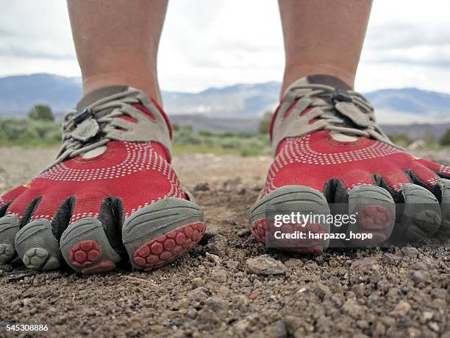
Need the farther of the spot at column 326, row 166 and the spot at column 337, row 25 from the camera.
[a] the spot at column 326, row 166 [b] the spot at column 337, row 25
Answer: b
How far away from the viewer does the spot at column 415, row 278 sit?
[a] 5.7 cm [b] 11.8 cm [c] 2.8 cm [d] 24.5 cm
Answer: d
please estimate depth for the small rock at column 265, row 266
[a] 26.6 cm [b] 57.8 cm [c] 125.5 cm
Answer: a
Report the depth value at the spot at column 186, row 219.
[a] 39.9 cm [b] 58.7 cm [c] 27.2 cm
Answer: c
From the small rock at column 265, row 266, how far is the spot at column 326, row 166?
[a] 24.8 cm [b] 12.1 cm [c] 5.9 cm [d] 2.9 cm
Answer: c
